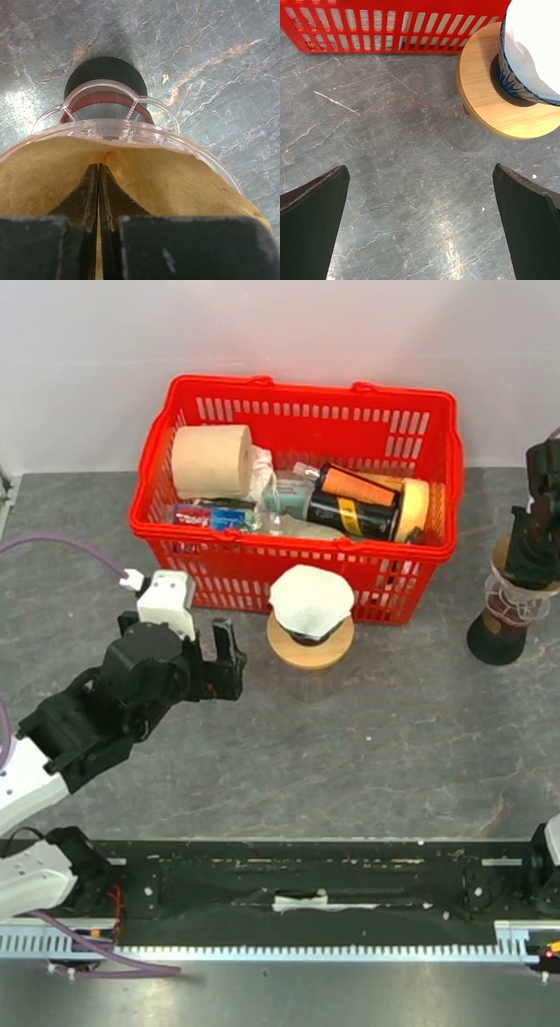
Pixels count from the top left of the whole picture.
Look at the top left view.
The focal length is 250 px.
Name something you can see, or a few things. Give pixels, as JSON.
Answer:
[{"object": "clear plastic dripper", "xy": [106, 125]}]

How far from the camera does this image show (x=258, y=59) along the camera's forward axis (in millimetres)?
286

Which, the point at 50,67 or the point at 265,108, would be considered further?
the point at 265,108

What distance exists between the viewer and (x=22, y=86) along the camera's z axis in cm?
26.2

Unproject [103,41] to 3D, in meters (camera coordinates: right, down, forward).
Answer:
(-0.038, -0.101, 0.255)

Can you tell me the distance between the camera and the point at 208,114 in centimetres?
30.5

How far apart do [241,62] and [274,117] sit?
0.268ft

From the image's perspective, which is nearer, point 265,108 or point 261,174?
point 265,108

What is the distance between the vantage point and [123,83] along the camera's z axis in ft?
0.82

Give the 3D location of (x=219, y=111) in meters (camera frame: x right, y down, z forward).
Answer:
(0.089, -0.033, 0.305)

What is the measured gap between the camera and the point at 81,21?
0.24 meters

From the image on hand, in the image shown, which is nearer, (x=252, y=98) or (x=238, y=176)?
(x=252, y=98)

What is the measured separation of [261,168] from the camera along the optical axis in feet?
1.14

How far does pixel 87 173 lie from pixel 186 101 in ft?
0.65

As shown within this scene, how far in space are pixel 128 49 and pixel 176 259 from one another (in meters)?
0.26

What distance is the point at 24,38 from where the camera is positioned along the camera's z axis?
0.24 meters

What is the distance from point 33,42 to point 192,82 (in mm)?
174

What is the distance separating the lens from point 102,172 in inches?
4.93
